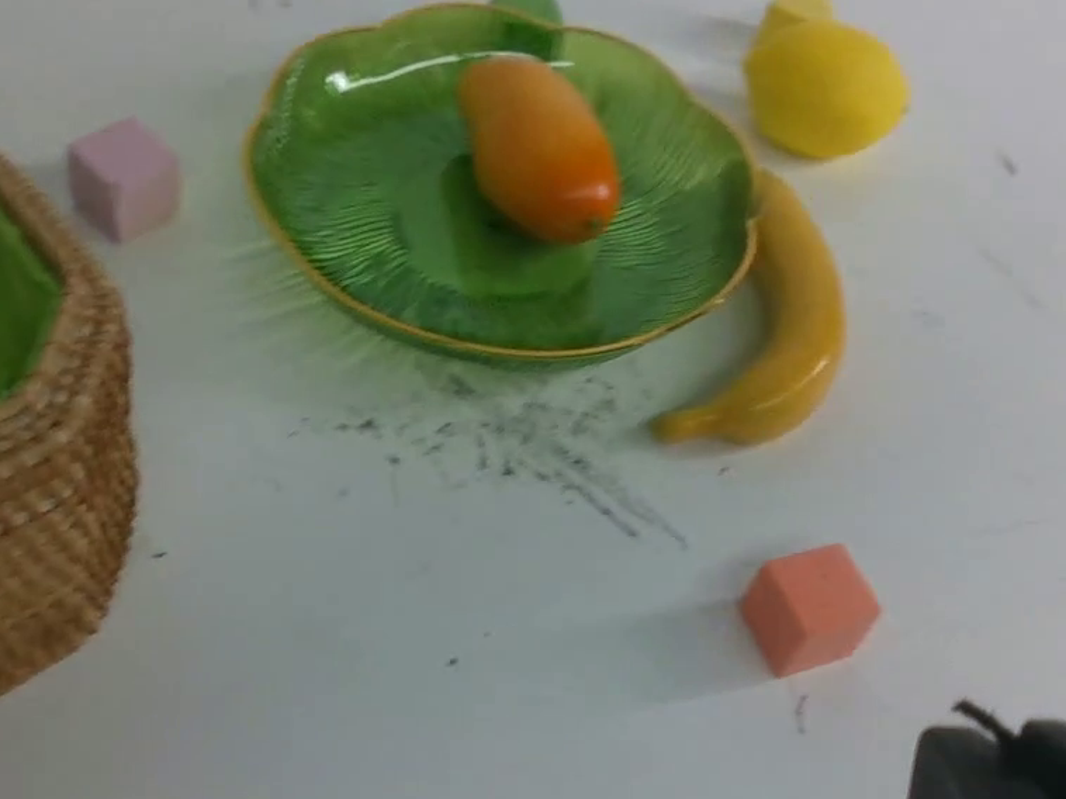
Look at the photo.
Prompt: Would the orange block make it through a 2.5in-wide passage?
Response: Yes

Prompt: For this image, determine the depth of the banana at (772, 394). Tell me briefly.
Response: Estimated at 21.9in.

